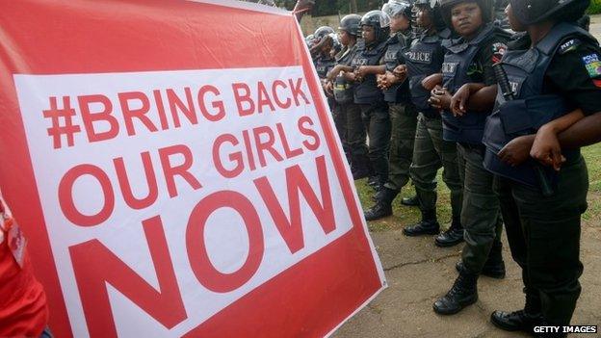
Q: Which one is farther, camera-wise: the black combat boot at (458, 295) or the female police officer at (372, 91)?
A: female police officer
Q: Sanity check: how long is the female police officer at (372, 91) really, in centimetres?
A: 150.8
